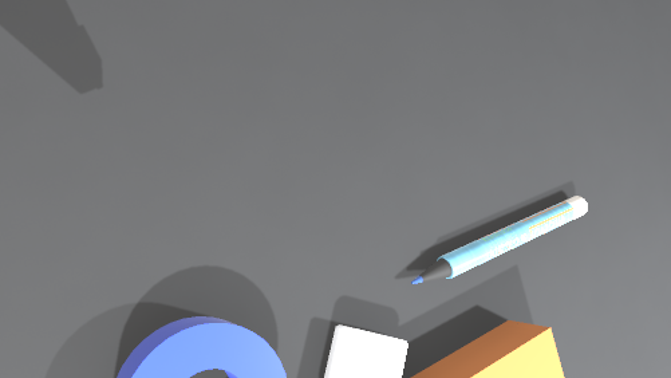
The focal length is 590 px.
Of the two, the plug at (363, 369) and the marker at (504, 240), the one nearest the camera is the plug.
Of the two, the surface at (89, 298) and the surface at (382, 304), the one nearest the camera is the surface at (89, 298).
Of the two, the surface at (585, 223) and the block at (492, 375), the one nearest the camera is the block at (492, 375).
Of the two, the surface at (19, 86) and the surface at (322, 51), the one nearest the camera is the surface at (19, 86).
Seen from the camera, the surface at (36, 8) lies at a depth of 22 cm.
